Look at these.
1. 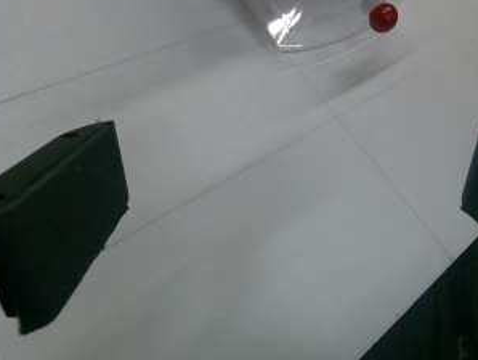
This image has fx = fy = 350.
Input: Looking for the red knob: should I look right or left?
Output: Right
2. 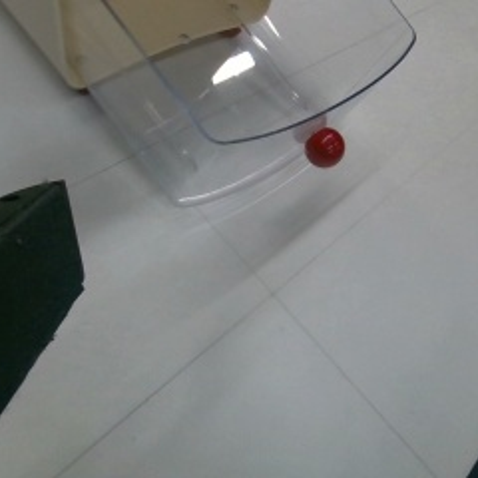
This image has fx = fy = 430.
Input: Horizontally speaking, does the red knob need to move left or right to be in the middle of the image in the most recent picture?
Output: Left
